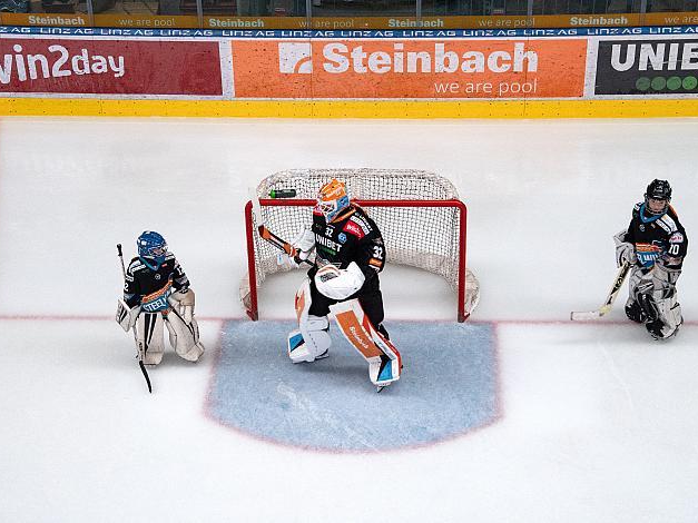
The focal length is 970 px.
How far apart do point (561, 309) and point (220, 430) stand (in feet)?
8.93

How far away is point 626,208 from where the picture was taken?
8679mm

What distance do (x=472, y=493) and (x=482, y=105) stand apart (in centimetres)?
619

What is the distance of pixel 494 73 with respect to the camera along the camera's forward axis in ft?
34.4

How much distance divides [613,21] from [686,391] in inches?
223

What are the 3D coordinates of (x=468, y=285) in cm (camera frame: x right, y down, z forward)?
(88, 18, 716)

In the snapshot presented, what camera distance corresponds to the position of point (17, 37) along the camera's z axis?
1069 cm

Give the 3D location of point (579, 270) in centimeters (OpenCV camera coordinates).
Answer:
(180, 7, 760)

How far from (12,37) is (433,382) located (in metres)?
7.00

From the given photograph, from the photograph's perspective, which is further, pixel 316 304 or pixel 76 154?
pixel 76 154

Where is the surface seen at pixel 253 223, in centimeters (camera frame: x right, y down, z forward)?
(-67, -27, 674)

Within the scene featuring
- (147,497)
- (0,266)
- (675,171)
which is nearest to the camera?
(147,497)

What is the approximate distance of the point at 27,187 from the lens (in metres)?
9.29

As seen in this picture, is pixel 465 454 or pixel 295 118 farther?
pixel 295 118

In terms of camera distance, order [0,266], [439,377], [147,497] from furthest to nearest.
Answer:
[0,266]
[439,377]
[147,497]

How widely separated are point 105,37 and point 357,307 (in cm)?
622

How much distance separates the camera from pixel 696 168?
937 cm

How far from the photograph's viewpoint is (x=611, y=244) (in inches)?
315

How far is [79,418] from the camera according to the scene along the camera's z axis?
5909 millimetres

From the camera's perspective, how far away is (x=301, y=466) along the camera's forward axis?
5.46 m

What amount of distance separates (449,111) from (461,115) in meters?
0.14

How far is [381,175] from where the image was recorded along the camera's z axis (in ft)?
23.4
